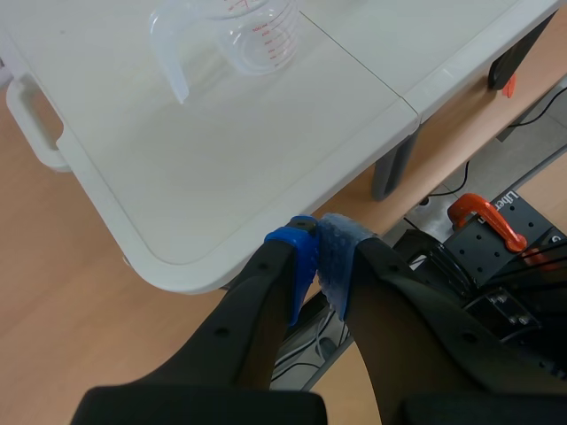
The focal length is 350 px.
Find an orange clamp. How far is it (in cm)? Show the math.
Pixel: (483, 216)
Edge pixels: (452, 204), (524, 236)
Span in pixels = sqrt((524 - 452)^2 + (236 - 204)^2) = 79 px
True span: about 10.0 cm
Depth = focal length * true span / span in pixels = 350 * 10.0 / 79 = 44.3 cm
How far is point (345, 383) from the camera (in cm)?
45.5
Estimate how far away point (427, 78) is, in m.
0.304
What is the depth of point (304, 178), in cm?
30.1
